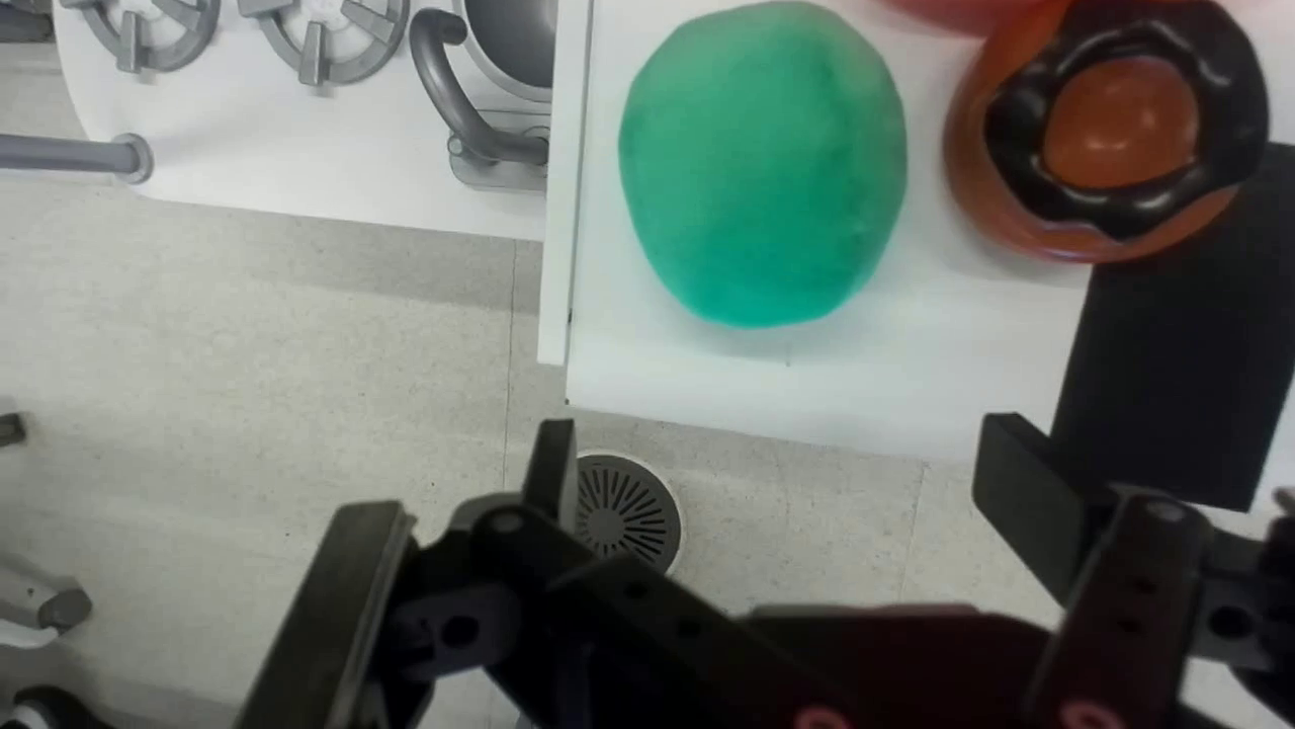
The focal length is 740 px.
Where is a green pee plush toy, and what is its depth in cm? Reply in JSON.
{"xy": [762, 128], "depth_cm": 14.3}
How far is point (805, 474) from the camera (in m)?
1.048
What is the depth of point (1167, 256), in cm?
18.0
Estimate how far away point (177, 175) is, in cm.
65.0
